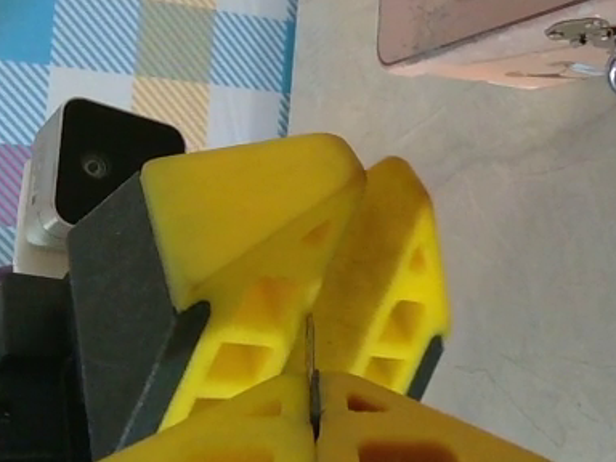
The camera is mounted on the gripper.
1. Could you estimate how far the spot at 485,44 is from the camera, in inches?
9.0 in
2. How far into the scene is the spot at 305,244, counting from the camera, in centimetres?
10.9 cm
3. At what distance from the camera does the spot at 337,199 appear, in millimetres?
108 mm
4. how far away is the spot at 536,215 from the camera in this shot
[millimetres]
321 mm
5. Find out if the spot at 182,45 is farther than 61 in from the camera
Nope
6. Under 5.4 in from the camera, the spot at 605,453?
Nope
